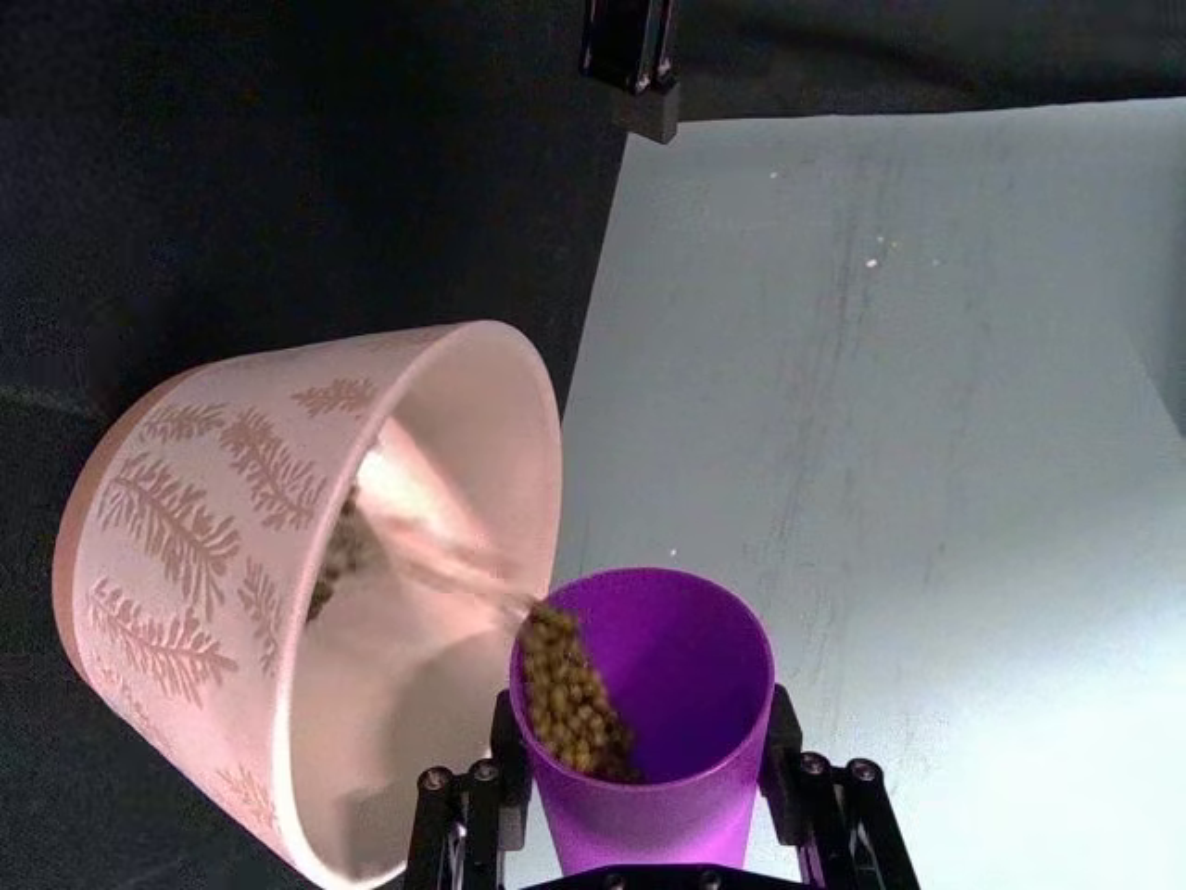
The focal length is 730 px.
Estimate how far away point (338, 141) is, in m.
0.223
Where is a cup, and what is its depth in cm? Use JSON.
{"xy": [204, 510], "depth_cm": 13.4}
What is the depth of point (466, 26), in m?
0.284
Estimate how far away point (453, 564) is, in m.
0.242
